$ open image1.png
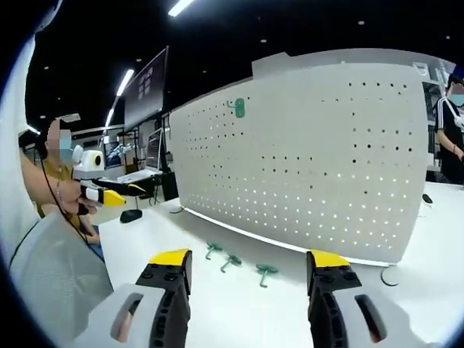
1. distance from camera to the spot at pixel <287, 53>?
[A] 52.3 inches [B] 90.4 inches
B
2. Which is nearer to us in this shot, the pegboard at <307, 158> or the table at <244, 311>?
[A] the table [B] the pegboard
A
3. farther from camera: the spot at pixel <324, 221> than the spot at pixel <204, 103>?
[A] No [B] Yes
A
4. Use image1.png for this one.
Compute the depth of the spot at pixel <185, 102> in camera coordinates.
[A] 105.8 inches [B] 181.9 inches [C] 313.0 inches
B
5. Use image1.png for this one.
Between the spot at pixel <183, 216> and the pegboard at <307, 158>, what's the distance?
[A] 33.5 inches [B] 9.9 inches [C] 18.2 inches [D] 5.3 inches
C
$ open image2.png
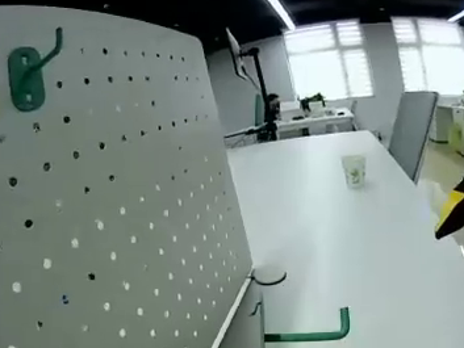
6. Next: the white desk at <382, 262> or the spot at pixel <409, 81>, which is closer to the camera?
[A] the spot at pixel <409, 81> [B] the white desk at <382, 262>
B
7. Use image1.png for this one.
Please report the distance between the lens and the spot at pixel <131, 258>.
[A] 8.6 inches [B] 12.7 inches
B
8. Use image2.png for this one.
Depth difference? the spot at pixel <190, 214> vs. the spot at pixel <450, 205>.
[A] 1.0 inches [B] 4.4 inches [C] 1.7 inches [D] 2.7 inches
B
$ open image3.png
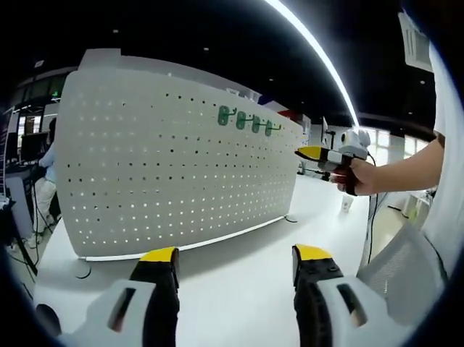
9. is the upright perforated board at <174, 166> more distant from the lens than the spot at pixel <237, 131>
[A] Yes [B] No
B
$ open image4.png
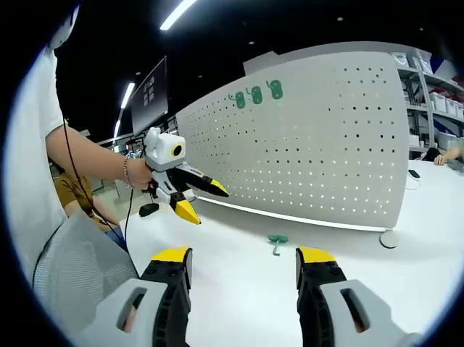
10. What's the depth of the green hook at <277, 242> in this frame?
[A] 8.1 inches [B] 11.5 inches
B
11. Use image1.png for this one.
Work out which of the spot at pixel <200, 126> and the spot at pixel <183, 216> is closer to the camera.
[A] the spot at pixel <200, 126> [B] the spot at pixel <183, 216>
A
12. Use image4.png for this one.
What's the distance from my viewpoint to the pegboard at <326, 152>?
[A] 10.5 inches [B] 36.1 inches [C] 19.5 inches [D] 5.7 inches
A
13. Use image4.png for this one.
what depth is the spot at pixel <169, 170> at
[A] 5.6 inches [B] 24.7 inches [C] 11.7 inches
C
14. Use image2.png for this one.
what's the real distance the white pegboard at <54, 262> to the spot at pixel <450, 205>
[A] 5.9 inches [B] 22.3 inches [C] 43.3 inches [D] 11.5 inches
D
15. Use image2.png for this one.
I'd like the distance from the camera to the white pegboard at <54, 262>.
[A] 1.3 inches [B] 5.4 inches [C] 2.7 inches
B
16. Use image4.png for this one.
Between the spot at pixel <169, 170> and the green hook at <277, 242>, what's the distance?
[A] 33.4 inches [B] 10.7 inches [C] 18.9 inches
B
